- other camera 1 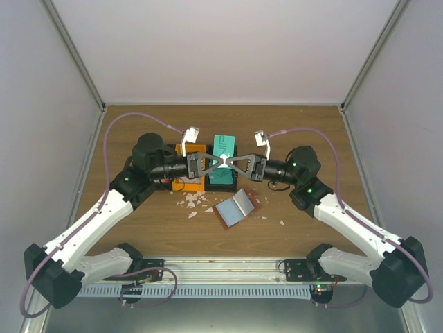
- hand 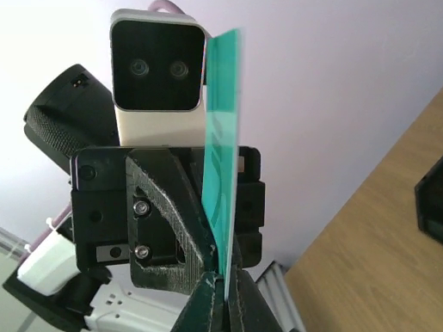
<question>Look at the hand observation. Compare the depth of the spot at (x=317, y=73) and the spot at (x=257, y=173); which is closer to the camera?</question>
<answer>The spot at (x=257, y=173).</answer>
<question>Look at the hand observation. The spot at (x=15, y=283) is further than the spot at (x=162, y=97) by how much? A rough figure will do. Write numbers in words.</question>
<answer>Twenty-five centimetres.</answer>
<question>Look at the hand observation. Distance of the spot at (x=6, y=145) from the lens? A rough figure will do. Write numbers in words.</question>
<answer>Sixty-six centimetres.</answer>
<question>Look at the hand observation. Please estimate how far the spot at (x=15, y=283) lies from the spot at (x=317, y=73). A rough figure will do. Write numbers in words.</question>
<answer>Sixty-two centimetres.</answer>
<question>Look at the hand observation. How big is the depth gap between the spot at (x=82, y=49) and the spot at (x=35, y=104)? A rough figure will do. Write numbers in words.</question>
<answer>Forty-one centimetres.</answer>
